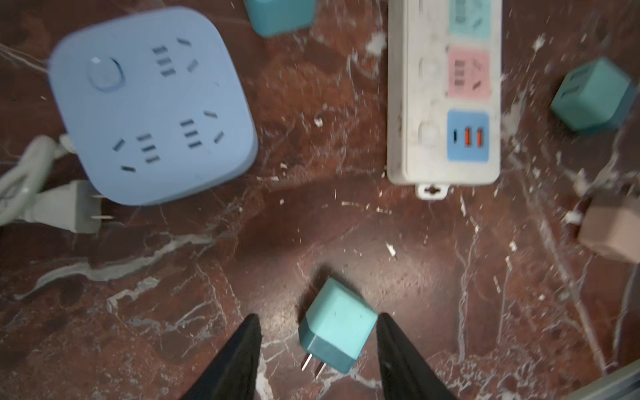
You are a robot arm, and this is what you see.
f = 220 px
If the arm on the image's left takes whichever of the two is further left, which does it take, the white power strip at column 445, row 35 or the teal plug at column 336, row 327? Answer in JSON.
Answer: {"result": "the teal plug"}
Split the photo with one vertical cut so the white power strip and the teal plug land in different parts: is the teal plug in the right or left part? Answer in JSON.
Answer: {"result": "left"}
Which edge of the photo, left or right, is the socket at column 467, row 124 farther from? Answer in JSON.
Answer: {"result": "left"}
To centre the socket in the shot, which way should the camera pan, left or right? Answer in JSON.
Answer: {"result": "right"}
